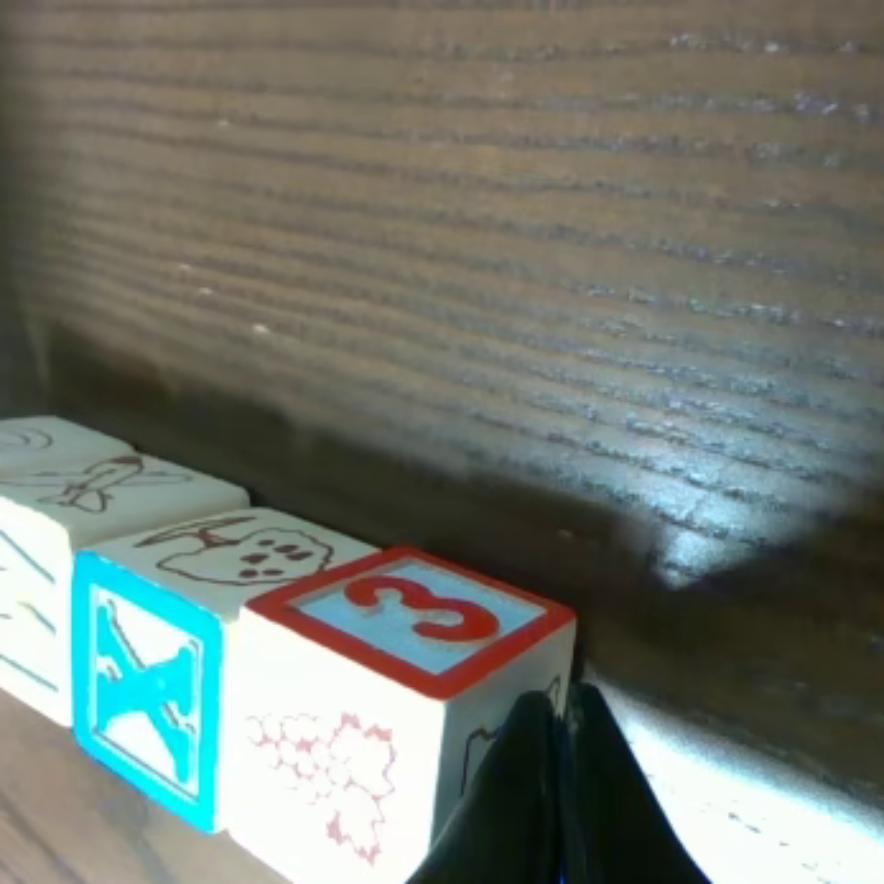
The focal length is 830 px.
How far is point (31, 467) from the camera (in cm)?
12.8
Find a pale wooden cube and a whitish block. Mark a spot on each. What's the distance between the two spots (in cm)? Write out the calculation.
Pale wooden cube: at (388, 653), depth ≈ 8.8 cm
Whitish block: at (169, 582), depth ≈ 10.0 cm
Offset across the image ≈ 3.0 cm
Depth offset = 10.0 − 8.8 = 1.2 cm
Straight-line distance = √(offset across the image² + depth offset²) = √(3.0² + 1.2²) = 3.2 cm
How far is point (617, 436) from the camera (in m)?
0.10
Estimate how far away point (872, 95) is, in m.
0.08
